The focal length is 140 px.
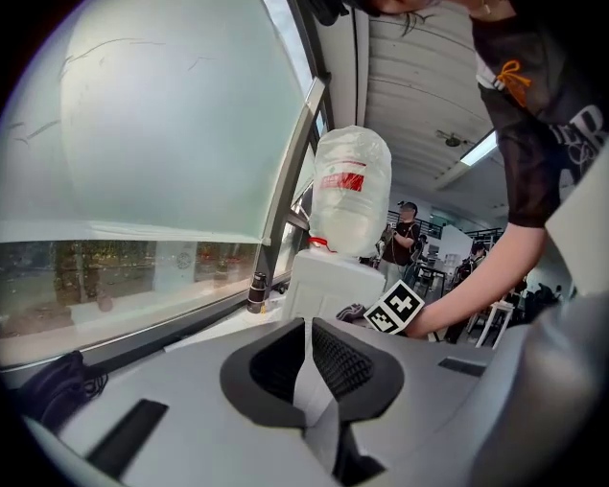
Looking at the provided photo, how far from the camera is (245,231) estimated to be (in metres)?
0.823

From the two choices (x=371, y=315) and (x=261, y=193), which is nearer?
(x=371, y=315)

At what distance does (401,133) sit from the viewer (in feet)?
5.595

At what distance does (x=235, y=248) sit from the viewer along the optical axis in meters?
0.866

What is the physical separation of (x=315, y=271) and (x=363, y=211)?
0.238 meters

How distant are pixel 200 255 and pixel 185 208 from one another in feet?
0.897

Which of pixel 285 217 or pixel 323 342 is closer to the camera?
pixel 323 342

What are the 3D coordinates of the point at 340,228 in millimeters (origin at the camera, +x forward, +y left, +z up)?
(443, -114, 47)

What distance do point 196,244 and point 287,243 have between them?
121.3cm

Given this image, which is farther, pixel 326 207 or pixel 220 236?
pixel 220 236

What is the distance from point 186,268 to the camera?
0.559 metres

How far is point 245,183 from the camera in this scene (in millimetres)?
709

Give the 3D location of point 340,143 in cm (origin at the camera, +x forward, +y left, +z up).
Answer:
(44.3, -12.6, 35.2)

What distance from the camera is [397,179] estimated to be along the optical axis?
2.669 m

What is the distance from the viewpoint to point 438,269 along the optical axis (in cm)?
291.2

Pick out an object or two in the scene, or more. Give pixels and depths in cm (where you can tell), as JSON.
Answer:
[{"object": "person", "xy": [407, 243]}, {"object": "dispenser", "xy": [327, 286], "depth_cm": 40.5}]

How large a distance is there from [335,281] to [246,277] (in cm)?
80.9

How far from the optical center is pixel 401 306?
8.27 inches
